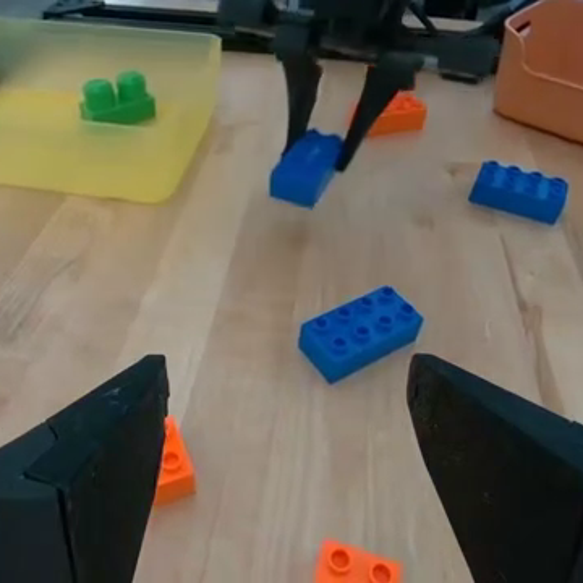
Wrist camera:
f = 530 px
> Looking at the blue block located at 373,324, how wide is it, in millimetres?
approximately 35 mm
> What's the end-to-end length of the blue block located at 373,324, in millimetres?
approximately 68 mm
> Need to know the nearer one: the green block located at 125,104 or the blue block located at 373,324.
the blue block
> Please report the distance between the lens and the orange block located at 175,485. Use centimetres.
approximately 23.2 cm
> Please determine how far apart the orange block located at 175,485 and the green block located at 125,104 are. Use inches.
approximately 14.1 in
